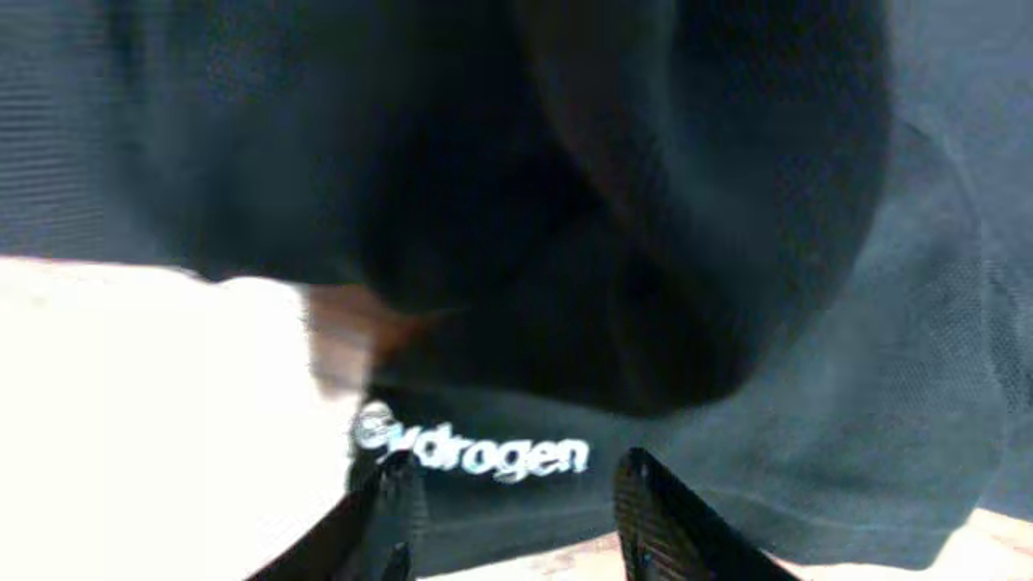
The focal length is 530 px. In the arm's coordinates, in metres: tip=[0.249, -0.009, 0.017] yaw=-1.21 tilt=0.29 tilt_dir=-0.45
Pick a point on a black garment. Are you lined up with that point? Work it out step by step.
Black garment: at (740, 313)
Where the gripper would land: (491, 410)
Offset right in the picture ~ 0.060 m
Offset up in the picture ~ 0.020 m
Picture right, in the arm's axes = (cos(yaw), sin(yaw)) = (cos(-1.21), sin(-1.21)) = (0.353, -0.936)
Picture up, in the arm's axes = (-sin(yaw), cos(yaw)) = (0.936, 0.353)
Move = offset right * picture right + offset up * picture up = 0.060 * (0.353, -0.936) + 0.020 * (0.936, 0.353) = (0.040, -0.049) m
Target = tip + move = (0.249, -0.009) + (0.040, -0.049) = (0.289, -0.058) m
Distance to move = sqrt(0.040**2 + (-0.049)**2) = 0.063 m
Lined up (within 0.02 m)? 0.063 >= 0.02, so no
